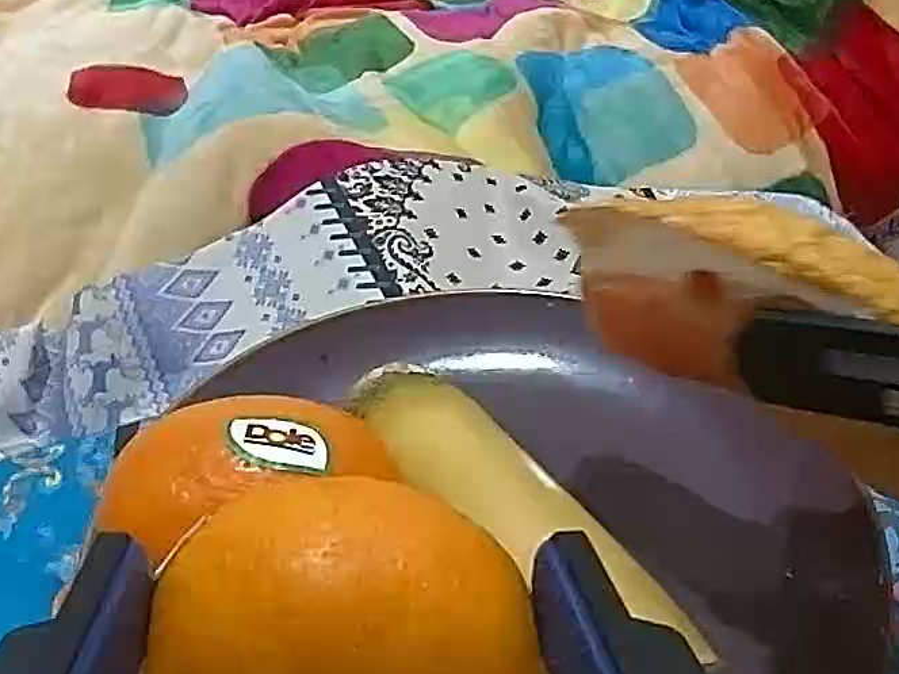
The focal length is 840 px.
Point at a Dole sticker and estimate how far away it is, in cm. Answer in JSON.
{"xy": [282, 445], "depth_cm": 16.1}
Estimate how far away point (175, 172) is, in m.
0.418
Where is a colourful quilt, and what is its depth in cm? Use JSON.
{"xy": [479, 90], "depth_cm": 51.1}
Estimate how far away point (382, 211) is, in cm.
38.0
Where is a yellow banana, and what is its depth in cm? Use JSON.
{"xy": [507, 496], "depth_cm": 17.5}
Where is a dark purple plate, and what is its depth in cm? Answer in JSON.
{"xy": [750, 509], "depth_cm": 19.5}
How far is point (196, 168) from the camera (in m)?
0.412
